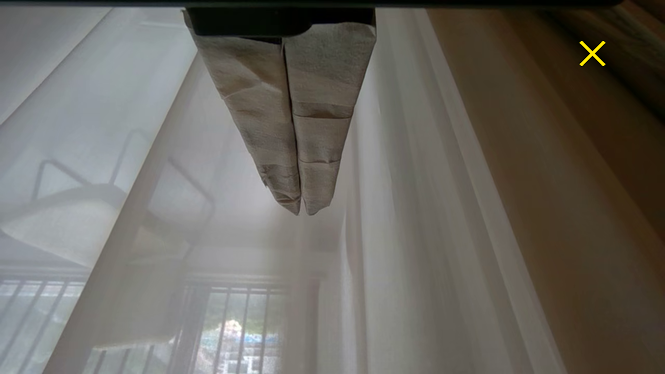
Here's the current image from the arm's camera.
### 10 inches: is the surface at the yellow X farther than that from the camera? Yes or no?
yes

